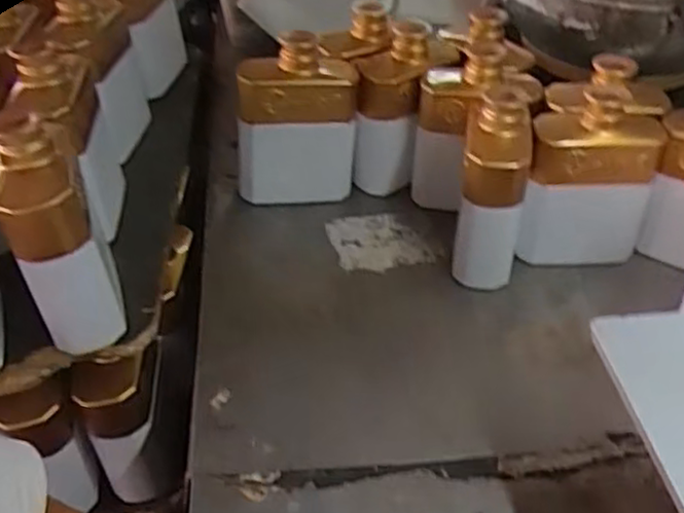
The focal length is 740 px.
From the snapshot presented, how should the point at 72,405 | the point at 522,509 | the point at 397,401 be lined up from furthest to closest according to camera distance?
the point at 72,405, the point at 397,401, the point at 522,509

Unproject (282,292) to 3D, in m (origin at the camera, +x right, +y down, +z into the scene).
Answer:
(-0.054, 0.032, 0.671)

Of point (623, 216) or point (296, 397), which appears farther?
point (623, 216)

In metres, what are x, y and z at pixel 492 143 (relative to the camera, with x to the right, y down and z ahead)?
(0.127, -0.096, 0.624)

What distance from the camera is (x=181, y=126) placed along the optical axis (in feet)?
3.122

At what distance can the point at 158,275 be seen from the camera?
65.2 centimetres

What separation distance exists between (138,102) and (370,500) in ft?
1.852

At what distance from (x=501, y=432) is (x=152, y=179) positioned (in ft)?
1.363

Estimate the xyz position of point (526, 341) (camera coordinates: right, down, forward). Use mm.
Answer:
(153, 71, 613)

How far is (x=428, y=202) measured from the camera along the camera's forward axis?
0.781m

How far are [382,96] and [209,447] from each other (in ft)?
1.290

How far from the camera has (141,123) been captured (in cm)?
88.3

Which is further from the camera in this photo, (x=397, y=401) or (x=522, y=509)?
(x=397, y=401)

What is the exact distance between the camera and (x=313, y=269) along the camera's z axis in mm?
701

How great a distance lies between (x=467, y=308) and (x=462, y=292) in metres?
0.020

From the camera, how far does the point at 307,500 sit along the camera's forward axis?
1.639 ft

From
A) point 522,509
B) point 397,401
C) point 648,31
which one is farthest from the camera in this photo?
point 648,31

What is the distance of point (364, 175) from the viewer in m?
0.785

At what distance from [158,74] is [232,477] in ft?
1.891

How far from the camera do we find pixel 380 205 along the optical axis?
79.3cm

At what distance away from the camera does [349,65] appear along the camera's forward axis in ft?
2.539

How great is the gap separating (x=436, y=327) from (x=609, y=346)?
0.193 meters

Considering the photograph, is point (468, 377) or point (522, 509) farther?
point (468, 377)
